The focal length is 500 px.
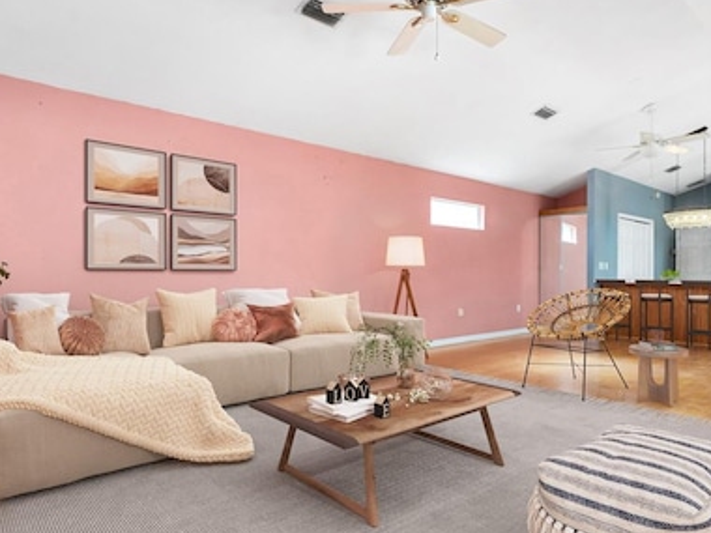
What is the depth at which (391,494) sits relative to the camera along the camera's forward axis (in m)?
2.32

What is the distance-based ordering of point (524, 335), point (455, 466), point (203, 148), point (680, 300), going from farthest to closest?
point (524, 335)
point (680, 300)
point (203, 148)
point (455, 466)

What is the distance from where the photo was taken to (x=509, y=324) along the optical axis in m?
7.90

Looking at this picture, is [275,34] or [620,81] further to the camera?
[620,81]

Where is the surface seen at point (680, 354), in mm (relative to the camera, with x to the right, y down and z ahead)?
(2442, 660, 3451)

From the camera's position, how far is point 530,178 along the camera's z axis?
7.58 metres

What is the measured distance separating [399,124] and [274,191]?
1545 mm

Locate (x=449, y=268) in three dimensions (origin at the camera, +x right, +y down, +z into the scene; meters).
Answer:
(1.39, 0.03, 7.08)

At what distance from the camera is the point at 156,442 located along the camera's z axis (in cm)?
283

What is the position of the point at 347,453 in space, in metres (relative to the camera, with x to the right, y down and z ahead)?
(-0.03, 1.07, 2.86)

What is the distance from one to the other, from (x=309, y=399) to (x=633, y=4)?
3.96m

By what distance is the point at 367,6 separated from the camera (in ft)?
9.43

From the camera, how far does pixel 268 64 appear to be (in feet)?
14.3

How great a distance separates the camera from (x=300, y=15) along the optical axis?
381cm

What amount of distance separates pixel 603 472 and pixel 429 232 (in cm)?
552

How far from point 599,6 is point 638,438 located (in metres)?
3.63

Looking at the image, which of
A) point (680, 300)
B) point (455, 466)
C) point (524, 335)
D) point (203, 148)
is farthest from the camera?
point (524, 335)

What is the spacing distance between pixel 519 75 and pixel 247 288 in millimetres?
3408

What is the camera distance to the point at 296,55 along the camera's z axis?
4.26 meters

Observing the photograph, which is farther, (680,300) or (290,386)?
(680,300)

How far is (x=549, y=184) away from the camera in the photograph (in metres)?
7.96

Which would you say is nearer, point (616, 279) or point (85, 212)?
point (85, 212)

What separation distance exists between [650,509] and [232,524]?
5.30 feet
